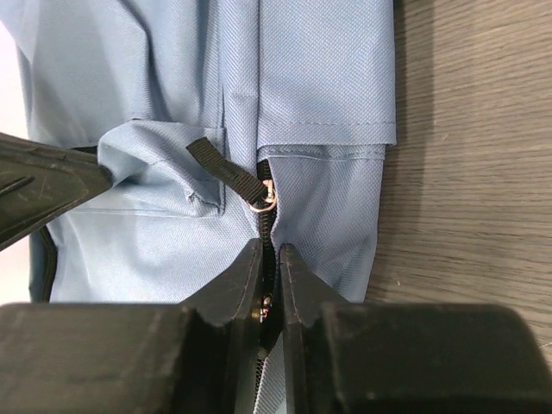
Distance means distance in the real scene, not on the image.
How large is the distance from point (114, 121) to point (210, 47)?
0.076 m

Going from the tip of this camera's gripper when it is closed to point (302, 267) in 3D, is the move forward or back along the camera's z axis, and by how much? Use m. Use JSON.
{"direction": "back", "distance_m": 0.042}

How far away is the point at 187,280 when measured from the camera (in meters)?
0.179

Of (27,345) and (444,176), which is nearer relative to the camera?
(27,345)

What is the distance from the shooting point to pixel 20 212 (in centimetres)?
16.6

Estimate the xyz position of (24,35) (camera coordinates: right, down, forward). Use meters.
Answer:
(-0.154, -0.104, 0.204)

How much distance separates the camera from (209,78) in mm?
167

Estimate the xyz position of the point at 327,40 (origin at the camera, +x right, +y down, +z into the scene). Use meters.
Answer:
(0.021, -0.071, 0.142)

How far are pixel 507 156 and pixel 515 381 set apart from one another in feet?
0.454

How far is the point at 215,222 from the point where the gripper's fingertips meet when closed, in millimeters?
35

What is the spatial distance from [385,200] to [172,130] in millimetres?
114

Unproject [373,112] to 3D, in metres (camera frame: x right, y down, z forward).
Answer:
(0.040, -0.039, 0.139)

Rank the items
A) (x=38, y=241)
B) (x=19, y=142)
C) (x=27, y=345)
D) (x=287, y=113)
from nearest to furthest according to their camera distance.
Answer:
(x=27, y=345), (x=287, y=113), (x=19, y=142), (x=38, y=241)

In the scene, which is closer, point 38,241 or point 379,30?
point 379,30

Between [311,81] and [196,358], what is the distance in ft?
0.416

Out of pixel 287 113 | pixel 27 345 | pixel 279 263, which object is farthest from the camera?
pixel 287 113

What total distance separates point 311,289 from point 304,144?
6.9 cm

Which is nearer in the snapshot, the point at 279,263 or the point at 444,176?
the point at 279,263

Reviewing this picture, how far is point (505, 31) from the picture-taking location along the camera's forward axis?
0.139 meters

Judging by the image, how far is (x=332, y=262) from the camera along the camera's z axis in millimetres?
151

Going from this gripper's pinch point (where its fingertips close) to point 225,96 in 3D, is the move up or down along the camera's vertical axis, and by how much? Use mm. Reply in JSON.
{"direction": "up", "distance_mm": 68}

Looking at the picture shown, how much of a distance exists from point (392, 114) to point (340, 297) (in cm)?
8.7

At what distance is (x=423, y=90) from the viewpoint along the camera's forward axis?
0.163 metres

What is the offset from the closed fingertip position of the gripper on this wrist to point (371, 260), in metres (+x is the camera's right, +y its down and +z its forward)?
(0.047, 0.008, 0.010)

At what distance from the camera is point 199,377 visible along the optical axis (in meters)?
0.049

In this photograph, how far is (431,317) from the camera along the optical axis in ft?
0.111

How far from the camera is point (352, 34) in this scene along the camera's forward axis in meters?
0.140
